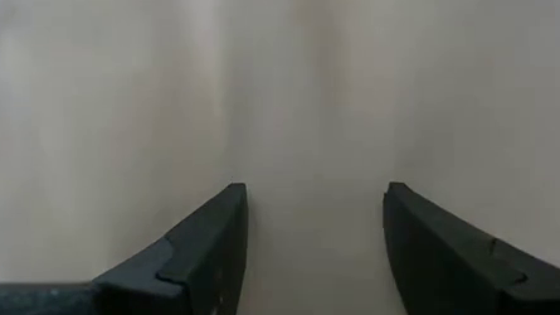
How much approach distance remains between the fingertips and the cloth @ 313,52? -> approximately 2.8 centimetres
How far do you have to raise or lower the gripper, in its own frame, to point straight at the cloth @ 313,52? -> up by 3.6 centimetres
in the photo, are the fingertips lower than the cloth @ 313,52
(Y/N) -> Y
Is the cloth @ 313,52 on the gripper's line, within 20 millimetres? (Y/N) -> N
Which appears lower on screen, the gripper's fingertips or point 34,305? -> point 34,305
